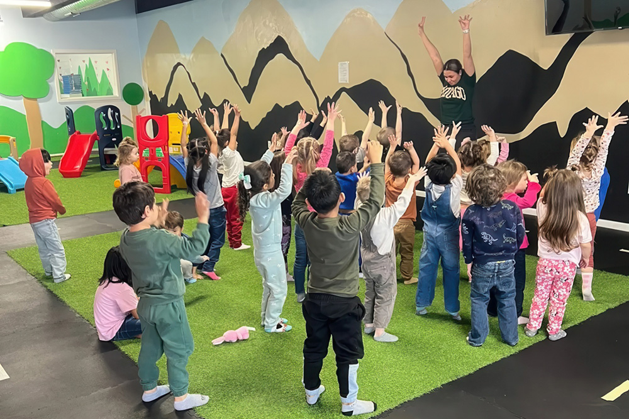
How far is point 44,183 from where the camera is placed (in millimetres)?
4984

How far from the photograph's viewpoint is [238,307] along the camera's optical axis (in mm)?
4367

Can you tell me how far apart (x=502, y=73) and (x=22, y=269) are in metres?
5.90

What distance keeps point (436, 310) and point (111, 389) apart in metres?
2.38

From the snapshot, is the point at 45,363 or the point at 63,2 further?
the point at 63,2

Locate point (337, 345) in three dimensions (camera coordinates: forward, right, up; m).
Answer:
(2.76, 0.12, -0.70)

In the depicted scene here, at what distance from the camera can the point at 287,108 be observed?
1009cm

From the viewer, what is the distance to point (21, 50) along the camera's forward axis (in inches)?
521

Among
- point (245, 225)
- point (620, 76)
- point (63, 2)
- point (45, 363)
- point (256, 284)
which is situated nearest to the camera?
point (45, 363)

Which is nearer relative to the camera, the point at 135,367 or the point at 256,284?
the point at 135,367

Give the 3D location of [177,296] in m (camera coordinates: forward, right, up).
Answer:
(2.85, -0.72, -0.46)

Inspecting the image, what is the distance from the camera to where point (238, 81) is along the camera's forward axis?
36.8ft

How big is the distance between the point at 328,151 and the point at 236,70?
732 cm

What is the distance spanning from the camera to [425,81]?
7.58 m

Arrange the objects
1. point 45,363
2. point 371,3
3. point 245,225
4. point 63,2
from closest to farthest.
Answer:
point 45,363 → point 245,225 → point 371,3 → point 63,2

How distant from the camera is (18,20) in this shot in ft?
43.1

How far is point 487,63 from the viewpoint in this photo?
22.3 ft

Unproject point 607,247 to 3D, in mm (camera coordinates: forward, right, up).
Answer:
(5469, 2959, -381)

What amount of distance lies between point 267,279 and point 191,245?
1.16m

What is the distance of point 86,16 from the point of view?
1401 centimetres

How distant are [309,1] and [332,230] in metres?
7.40

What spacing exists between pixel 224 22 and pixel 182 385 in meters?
9.64

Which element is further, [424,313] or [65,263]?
[65,263]
